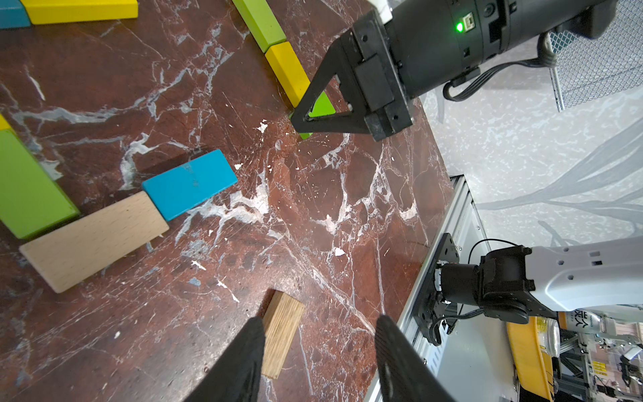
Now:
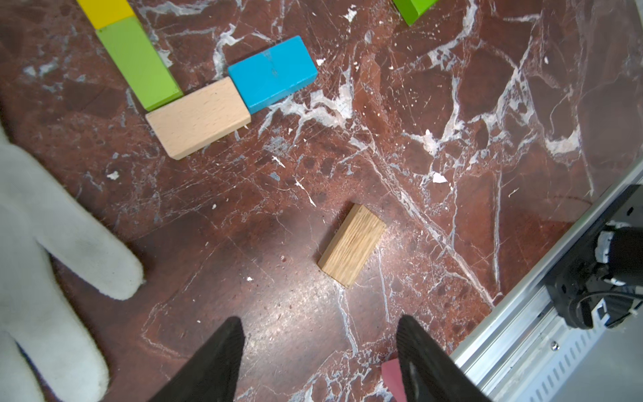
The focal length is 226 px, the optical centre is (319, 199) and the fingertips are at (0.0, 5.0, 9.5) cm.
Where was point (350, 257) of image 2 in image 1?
[276, 346]
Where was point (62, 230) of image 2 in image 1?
out of view
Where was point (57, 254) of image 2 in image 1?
out of view
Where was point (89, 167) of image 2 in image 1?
out of view
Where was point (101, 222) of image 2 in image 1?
out of view
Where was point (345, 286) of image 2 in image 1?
[273, 377]
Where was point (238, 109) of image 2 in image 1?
[155, 223]
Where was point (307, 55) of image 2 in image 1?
[226, 163]
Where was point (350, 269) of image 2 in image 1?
[277, 358]
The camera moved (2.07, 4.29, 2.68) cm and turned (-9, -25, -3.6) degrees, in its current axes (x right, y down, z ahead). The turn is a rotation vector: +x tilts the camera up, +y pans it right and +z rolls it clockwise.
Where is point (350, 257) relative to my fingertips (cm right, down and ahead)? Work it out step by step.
Same point in image 1: (276, 346)
Lens distortion: small, but non-square pixels can throw off triangulation
Estimated depth ~ 18.2 cm
Right of the camera ~ 2.5 cm
Down from the camera ~ 4.3 cm
Offset = (right, down, depth) - fingertips = (2.5, 4.3, 18.2) - (0.0, 5.0, 9.5) = (2.5, -0.7, 8.7) cm
Between the fingers? no
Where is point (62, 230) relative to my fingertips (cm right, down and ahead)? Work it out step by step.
Same point in image 1: out of view, so can't triangulate
Estimated depth ~ 13.9 cm
Right of the camera = (x - centre x) * depth / focal length = (62 - 319) * 13.9 / 226 = -15.8 cm
Down from the camera = (y - centre y) * depth / focal length = (230 - 199) * 13.9 / 226 = 1.9 cm
Offset = (right, down, depth) - fingertips = (-15.8, 1.9, 13.9) - (0.0, 5.0, 9.5) = (-15.8, -3.1, 4.4) cm
Between the fingers? no
